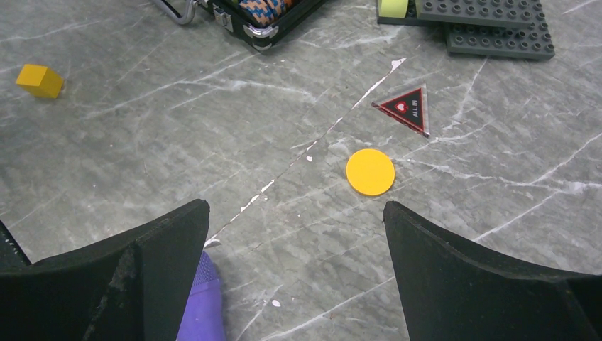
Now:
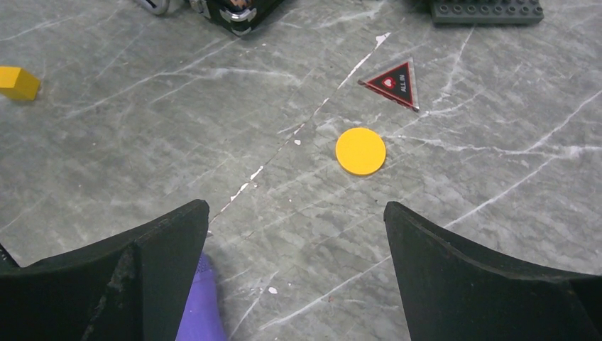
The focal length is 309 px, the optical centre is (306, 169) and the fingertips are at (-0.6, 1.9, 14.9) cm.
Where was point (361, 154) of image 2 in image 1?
[370, 175]
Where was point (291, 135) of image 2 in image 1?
[303, 151]
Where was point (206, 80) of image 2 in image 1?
[225, 91]
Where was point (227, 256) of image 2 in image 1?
[233, 266]
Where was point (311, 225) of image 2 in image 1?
[317, 241]
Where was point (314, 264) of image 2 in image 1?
[318, 280]
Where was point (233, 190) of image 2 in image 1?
[244, 201]
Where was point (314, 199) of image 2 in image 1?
[322, 216]
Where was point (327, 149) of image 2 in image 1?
[338, 167]
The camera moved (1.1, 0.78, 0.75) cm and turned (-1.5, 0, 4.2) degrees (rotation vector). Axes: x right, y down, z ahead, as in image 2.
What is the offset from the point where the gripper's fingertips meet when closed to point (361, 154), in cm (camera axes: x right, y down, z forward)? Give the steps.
Same point in image 1: (370, 175)
Lens distortion: small
Corrected for the turn = (370, 175) rotated by (1.5, 0, -4.2) degrees = (370, 162)
Parallax in x = 370 − 361 = 9 px, too small to triangulate
Depth by eye ≈ 30.7 cm
Right of the camera = (x − centre x) × depth ÷ focal length = (361 − 306) × 30.7 ÷ 309 = 5.5 cm
Down from the camera = (y − centre y) × depth ÷ focal length = (154 − 169) × 30.7 ÷ 309 = -1.5 cm
Offset = (right, down, depth) − fingertips = (5.5, -1.5, 30.7) − (-0.6, 1.9, 14.9) = (6.1, -3.4, 15.8) cm
Would the fingertips close on that exact spot? no
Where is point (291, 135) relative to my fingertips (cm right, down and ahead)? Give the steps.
Same point in image 1: (303, 151)
Lens distortion: small, but the parallax is too slight for a reliable depth
Depth by eye ≈ 31.8 cm
Right of the camera = (x − centre x) × depth ÷ focal length = (291 − 306) × 31.8 ÷ 309 = -1.5 cm
Down from the camera = (y − centre y) × depth ÷ focal length = (135 − 169) × 31.8 ÷ 309 = -3.5 cm
Offset = (right, down, depth) − fingertips = (-1.5, -3.5, 31.8) − (-0.6, 1.9, 14.9) = (-0.9, -5.4, 16.9) cm
Would the fingertips close on that exact spot? no
